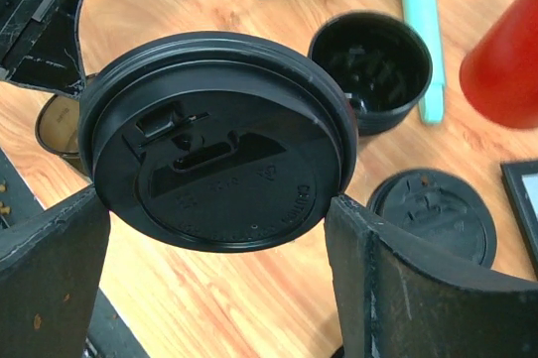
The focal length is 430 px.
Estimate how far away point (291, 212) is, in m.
0.14
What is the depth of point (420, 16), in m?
0.44
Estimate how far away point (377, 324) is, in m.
0.09
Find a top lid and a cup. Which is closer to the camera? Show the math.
Top lid: pixel (218, 138), depth ≈ 12.1 cm
Cup: pixel (368, 49), depth ≈ 34.8 cm
Comparison: 12.1 < 34.8
Closer: top lid
